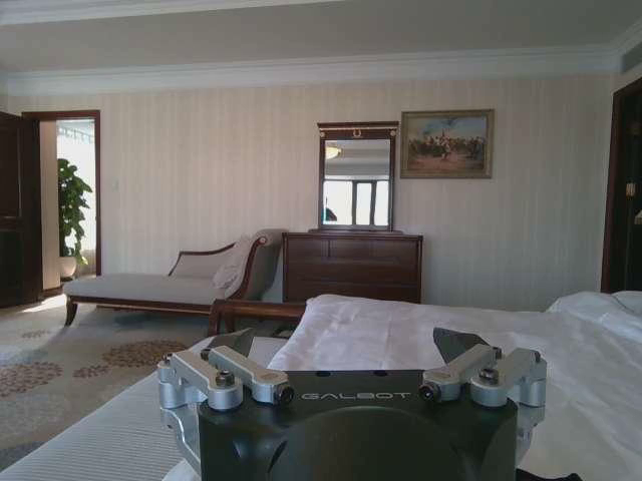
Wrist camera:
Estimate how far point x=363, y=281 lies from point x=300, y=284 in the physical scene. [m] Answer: Around 0.530m
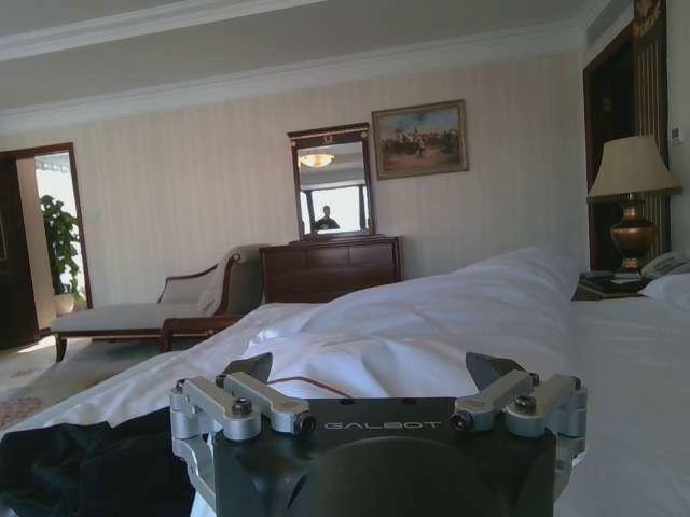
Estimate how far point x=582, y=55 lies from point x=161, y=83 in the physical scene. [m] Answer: Around 3.652m
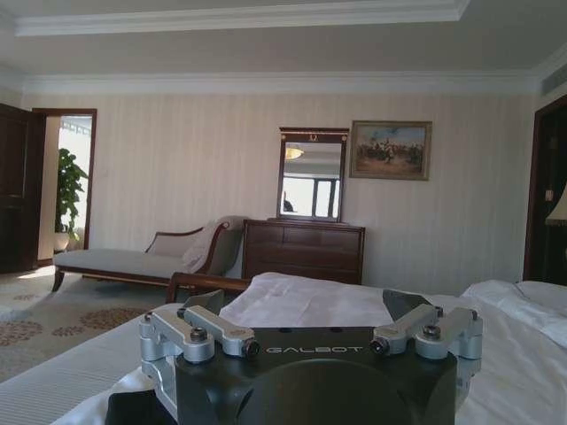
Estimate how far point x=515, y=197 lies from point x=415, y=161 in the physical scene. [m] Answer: Around 0.997m
